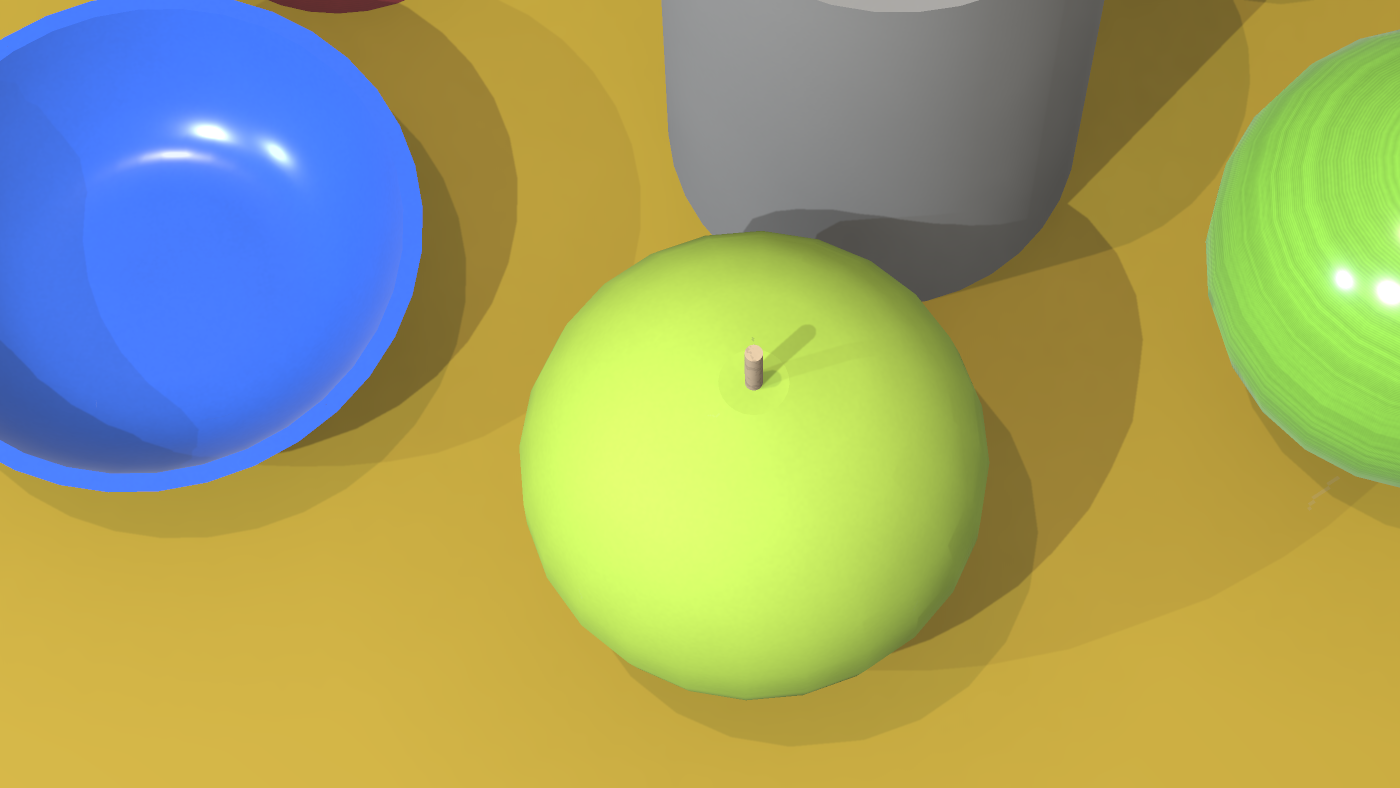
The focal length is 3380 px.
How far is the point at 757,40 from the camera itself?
1.544ft

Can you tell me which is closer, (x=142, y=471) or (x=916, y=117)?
(x=916, y=117)

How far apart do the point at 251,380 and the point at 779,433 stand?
106mm

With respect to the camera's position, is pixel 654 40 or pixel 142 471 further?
pixel 654 40

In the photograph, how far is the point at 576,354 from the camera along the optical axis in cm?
48.1

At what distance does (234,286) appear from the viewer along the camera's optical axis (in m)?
0.539

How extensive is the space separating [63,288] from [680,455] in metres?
0.126

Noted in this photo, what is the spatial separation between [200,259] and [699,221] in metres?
0.080

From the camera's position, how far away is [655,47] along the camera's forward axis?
0.559 m

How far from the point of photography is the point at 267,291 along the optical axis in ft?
1.767

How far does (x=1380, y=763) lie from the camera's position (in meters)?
0.510

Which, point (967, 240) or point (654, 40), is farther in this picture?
point (654, 40)

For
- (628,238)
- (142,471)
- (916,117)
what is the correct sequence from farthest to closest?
(628,238)
(142,471)
(916,117)

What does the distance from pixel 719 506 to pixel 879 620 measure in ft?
0.100

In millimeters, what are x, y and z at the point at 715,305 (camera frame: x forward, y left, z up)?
(474, -2, 12)

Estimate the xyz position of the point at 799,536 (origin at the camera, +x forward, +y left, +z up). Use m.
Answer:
(0.464, -0.014, -0.020)

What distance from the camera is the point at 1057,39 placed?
478 millimetres

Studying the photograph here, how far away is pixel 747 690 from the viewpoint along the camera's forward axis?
48.4cm

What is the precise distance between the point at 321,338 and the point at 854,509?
108 millimetres

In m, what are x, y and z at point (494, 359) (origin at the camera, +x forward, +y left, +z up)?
(0.538, 0.033, 0.005)

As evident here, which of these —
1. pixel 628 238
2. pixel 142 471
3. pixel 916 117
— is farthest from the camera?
pixel 628 238

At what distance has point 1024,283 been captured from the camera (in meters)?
0.541

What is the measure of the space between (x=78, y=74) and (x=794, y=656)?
0.517 ft
